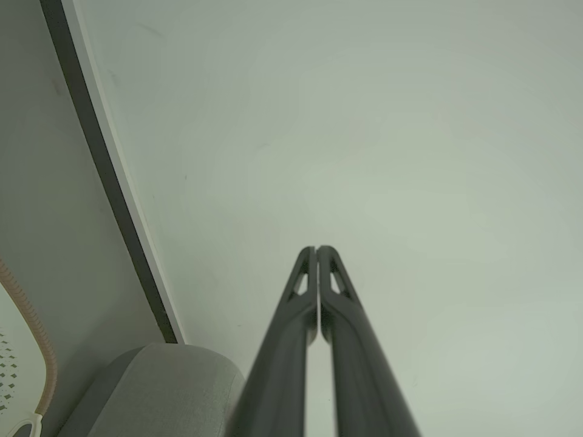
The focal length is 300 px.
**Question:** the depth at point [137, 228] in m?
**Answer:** ~0.759 meters

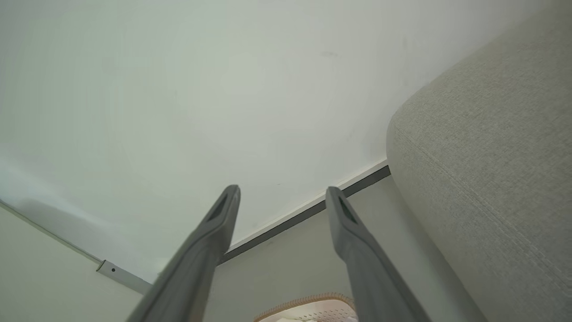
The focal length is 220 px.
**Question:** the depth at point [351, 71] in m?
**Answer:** ~0.571 meters

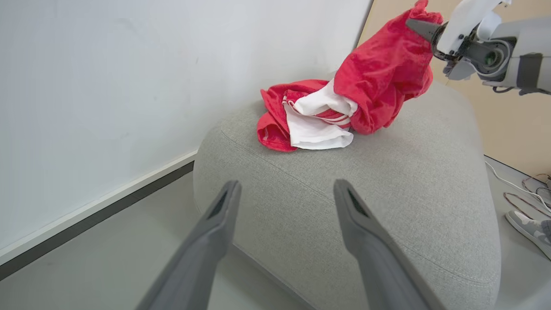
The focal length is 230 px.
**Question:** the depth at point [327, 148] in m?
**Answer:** ~0.395 meters

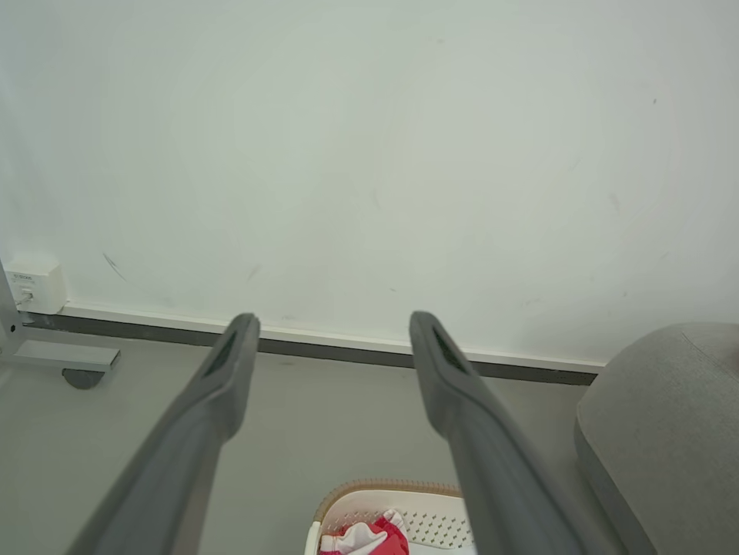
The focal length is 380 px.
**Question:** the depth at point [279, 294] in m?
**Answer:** ~0.752 meters

